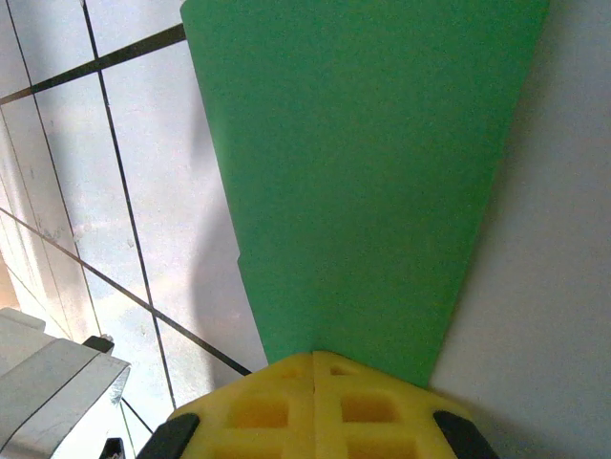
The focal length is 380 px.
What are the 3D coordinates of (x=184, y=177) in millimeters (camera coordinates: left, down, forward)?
(37, -17, 114)

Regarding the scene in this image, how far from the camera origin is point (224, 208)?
10.3 cm

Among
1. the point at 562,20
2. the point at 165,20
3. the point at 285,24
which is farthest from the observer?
the point at 165,20

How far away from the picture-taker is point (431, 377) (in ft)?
0.233

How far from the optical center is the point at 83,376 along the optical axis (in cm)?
9.9

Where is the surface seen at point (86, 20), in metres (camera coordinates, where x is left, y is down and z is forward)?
(0.077, -0.075, 0.131)

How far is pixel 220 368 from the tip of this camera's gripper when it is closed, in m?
0.055

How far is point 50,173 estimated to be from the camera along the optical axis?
0.737 ft

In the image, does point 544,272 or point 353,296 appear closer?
point 544,272

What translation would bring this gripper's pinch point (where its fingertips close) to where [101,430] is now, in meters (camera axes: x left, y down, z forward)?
(0.066, 0.028, 0.025)

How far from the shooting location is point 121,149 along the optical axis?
141mm

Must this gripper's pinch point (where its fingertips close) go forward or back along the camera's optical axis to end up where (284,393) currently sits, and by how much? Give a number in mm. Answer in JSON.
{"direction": "back", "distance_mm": 23}

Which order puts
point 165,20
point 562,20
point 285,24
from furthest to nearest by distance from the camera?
1. point 165,20
2. point 285,24
3. point 562,20

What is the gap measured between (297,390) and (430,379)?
0.025 meters

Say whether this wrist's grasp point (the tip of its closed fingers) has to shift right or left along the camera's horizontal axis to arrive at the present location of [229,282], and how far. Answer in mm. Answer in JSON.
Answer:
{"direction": "left", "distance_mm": 25}

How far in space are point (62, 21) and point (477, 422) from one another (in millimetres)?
189

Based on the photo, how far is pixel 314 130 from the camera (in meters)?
0.070

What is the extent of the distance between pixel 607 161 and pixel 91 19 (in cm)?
15.3

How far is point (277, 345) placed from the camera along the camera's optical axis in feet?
0.326

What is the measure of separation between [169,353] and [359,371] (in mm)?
117

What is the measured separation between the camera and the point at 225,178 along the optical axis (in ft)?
0.309

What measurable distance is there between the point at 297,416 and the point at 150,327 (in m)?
0.134

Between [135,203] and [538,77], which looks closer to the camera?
[538,77]

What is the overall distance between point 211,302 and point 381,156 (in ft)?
0.278

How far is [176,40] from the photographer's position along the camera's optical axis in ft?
0.320

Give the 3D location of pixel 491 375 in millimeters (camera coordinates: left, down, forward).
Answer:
(-31, 24, 62)

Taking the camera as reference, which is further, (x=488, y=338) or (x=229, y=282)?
(x=229, y=282)
